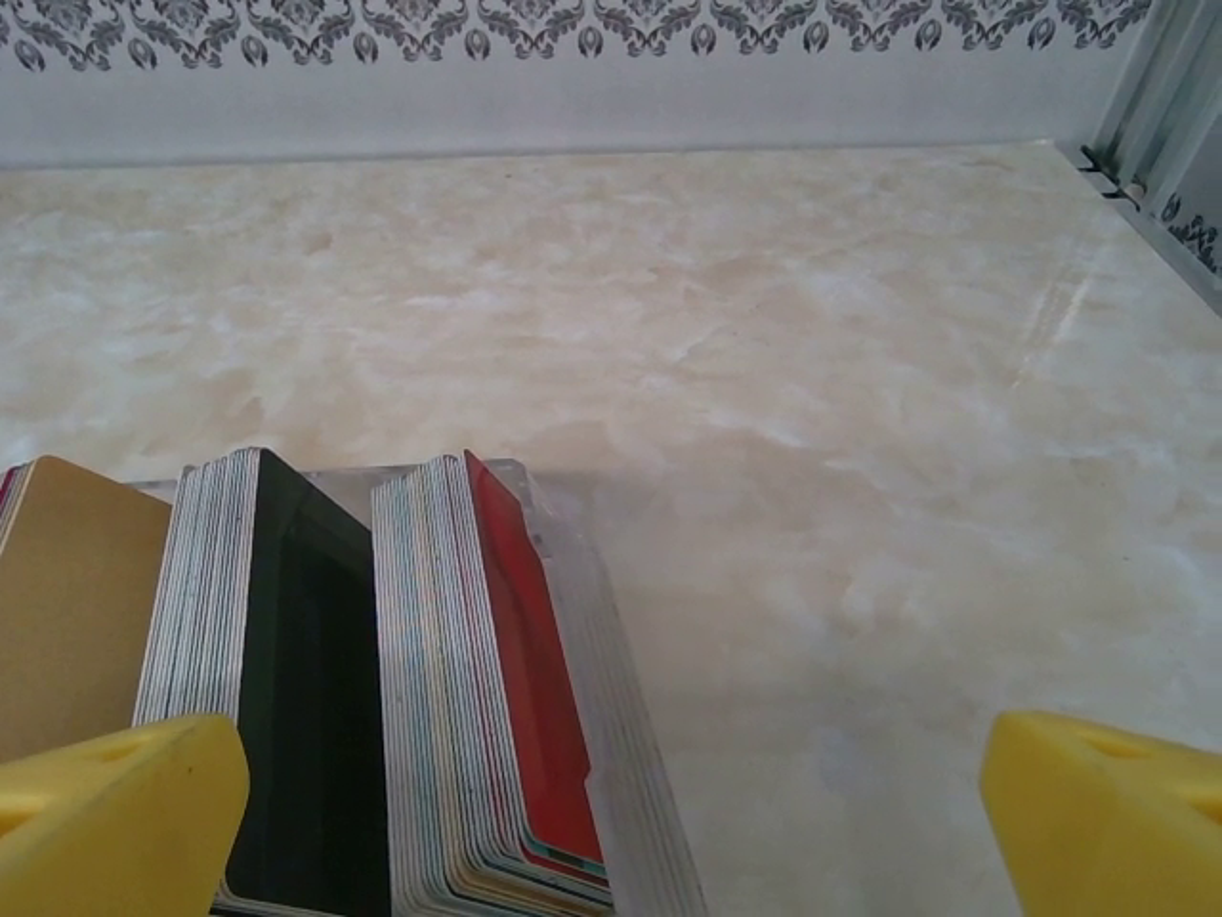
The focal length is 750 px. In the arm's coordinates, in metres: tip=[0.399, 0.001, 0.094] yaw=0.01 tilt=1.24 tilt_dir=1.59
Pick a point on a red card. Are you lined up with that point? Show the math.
Red card: pixel (520, 650)
Where the gripper would land if it went straight down: (622, 854)
Offset right in the image ≈ -0.018 m
Offset up in the image ≈ 0.032 m
Image right, in the arm's axes = (cos(yaw), sin(yaw)) = (cos(0.01), sin(0.01)) = (1.000, 0.010)
Image up, in the arm's axes = (-sin(yaw), cos(yaw)) = (-0.010, 1.000)
Move = offset right × image right + offset up × image up = -0.018 × (1.000, 0.010) + 0.032 × (-0.010, 1.000) = (-0.018, 0.032) m
Target = tip + move = (0.399, 0.001) + (-0.018, 0.032) = (0.381, 0.033) m
Distance to move = √((-0.018)² + 0.032²) = 0.037 m
Lined up (within 0.02 m)? 0.037 ≥ 0.02, so no
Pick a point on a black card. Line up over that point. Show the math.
Black card: pixel (298, 707)
Where the gripper would land if it went straight down: (622, 854)
Offset right in the image ≈ -0.053 m
Offset up in the image ≈ 0.019 m
Image right, in the arm's axes = (cos(yaw), sin(yaw)) = (cos(0.01), sin(0.01)) = (1.000, 0.010)
Image up, in the arm's axes = (-sin(yaw), cos(yaw)) = (-0.010, 1.000)
Move = offset right × image right + offset up × image up = -0.053 × (1.000, 0.010) + 0.019 × (-0.010, 1.000) = (-0.053, 0.018) m
Target = tip + move = (0.399, 0.001) + (-0.053, 0.018) = (0.346, 0.019) m
Distance to move = √((-0.053)² + 0.018²) = 0.056 m
Already lined up (within 0.02 m)? 0.056 ≥ 0.02, so no
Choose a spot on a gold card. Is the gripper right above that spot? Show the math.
Gold card: pixel (73, 612)
Where the gripper would land if it went straight down: (622, 854)
Offset right in the image ≈ -0.094 m
Offset up in the image ≈ 0.032 m
Image right, in the arm's axes = (cos(yaw), sin(yaw)) = (cos(0.01), sin(0.01)) = (1.000, 0.010)
Image up, in the arm's axes = (-sin(yaw), cos(yaw)) = (-0.010, 1.000)
Move = offset right × image right + offset up × image up = -0.094 × (1.000, 0.010) + 0.032 × (-0.010, 1.000) = (-0.094, 0.031) m
Target = tip + move = (0.399, 0.001) + (-0.094, 0.031) = (0.305, 0.032) m
Distance to move = √((-0.094)² + 0.031²) = 0.099 m
Lined up (within 0.02 m)? 0.099 ≥ 0.02, so no
